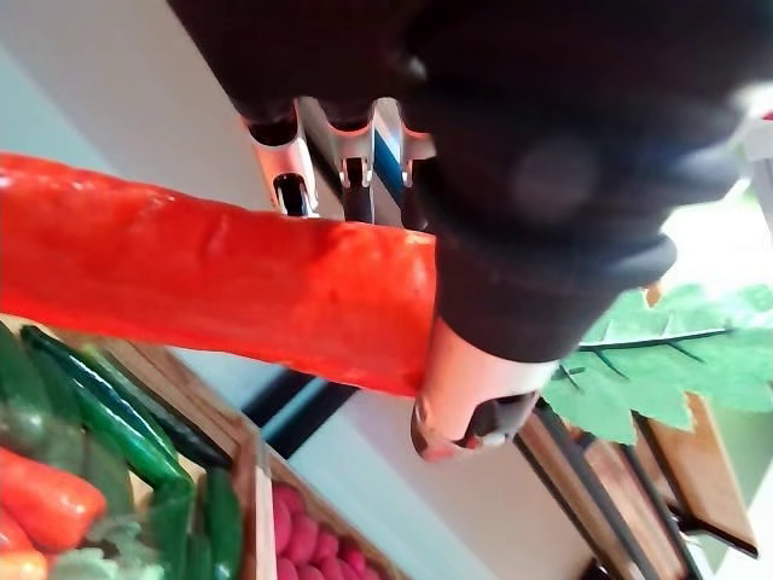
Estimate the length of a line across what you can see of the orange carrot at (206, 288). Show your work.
Actual size ≈ 5.0 cm
Edge pixels: (195, 349), (223, 203)
Size in pixels = √((223 − 195)² + (349 − 203)²) = 149 px
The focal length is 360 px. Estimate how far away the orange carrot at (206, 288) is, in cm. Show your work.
Distance = focal length × actual size / size in pixels = 360 × 5.0 / 149 = 12.1 cm
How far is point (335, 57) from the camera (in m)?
0.063
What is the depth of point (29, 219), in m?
0.114
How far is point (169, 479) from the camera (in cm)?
37.1
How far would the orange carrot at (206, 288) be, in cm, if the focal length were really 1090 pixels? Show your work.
Distance = focal length × actual size / size in pixels = 1090 × 5.0 / 149 = 36.6 cm
